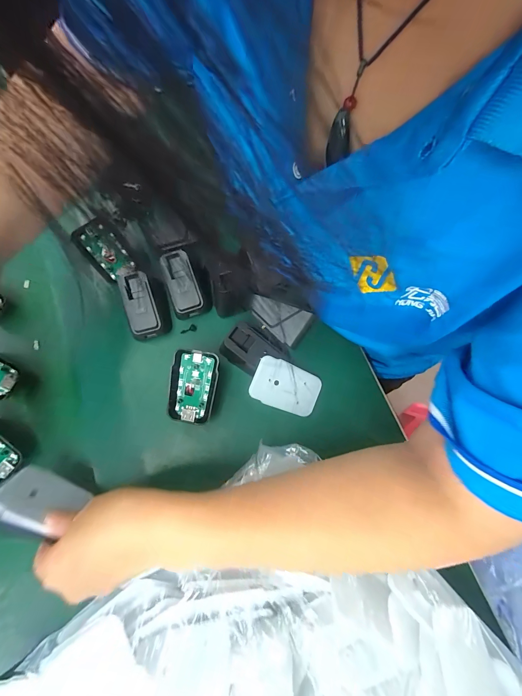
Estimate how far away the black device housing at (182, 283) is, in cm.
32.0
